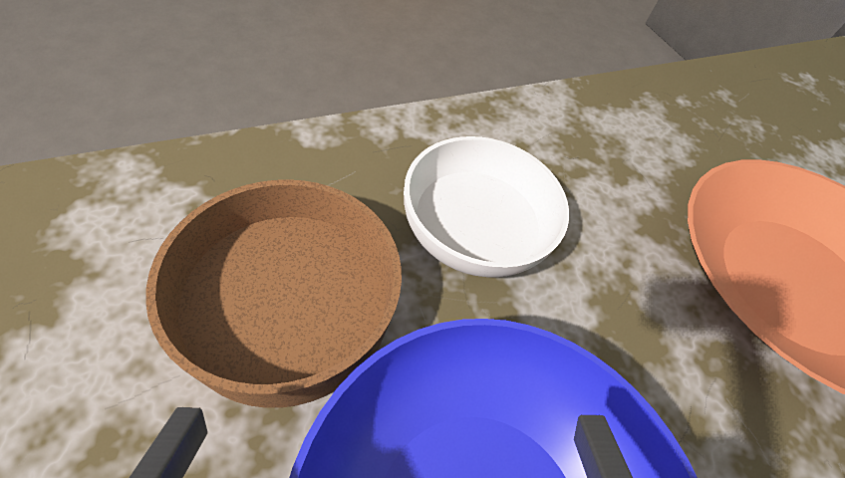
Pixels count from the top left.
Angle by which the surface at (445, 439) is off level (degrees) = 0
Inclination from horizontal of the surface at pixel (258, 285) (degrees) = 0
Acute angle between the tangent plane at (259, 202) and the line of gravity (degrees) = 5
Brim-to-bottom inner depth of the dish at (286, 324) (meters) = 0.02
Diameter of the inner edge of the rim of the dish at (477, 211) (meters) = 0.08
